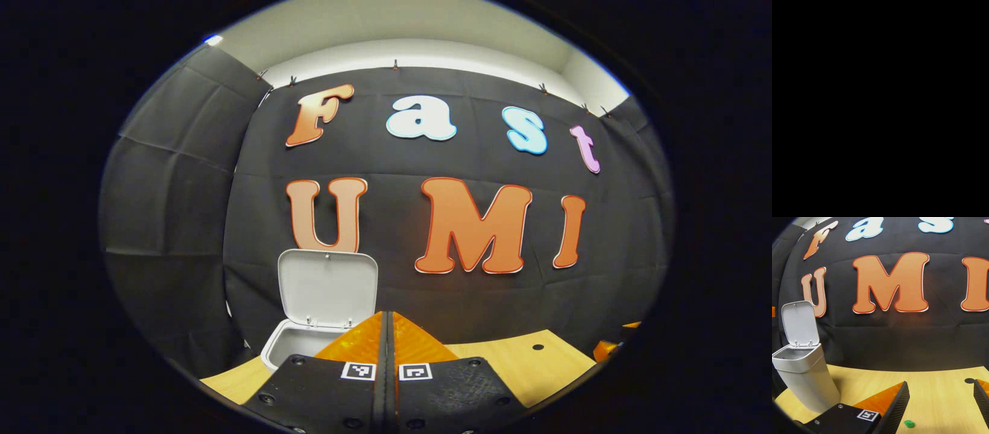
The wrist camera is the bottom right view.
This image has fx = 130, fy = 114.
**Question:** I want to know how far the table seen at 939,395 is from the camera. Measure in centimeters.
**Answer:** 41.9cm.

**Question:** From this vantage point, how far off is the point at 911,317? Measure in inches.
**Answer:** 21.9in.

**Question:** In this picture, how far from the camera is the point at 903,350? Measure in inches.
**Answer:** 24.3in.

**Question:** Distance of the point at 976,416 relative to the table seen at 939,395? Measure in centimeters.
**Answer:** 19.2cm.

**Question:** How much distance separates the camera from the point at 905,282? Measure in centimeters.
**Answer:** 52.0cm.

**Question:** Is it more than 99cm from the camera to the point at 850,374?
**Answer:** No.

